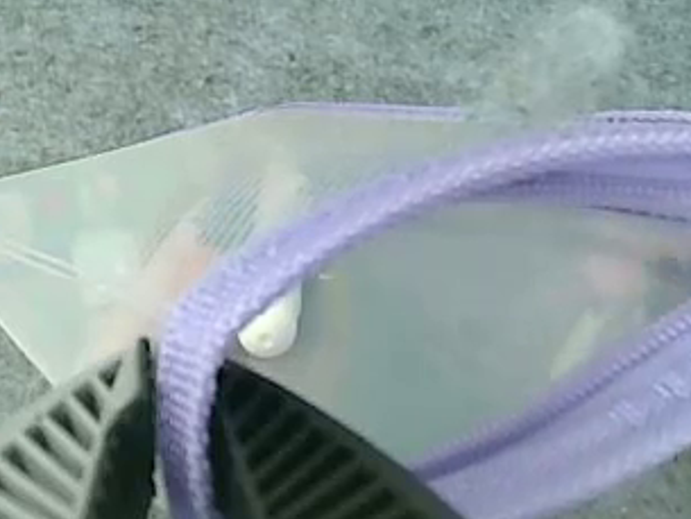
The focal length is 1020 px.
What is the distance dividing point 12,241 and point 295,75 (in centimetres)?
11.1

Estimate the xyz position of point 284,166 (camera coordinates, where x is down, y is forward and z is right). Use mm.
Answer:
(-30, 327, -20)

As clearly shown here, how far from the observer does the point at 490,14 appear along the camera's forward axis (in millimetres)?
371

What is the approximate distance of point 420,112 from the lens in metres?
0.350

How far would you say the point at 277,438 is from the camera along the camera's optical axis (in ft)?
0.389

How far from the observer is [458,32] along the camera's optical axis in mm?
366

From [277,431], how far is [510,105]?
0.847 feet

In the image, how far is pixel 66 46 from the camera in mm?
332

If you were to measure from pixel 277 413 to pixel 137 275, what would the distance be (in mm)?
189

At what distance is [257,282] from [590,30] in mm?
275

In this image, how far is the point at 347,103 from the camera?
1.134 ft

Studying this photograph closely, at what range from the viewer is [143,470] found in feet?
0.411

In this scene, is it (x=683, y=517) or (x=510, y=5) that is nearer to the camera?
(x=683, y=517)

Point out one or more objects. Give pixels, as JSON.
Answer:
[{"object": "purple zip band", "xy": [189, 445]}, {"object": "pouch", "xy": [470, 275]}]

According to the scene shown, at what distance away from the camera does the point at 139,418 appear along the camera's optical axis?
12.4 centimetres

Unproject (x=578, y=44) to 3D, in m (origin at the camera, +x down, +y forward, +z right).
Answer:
(-0.077, 0.374, 0.083)
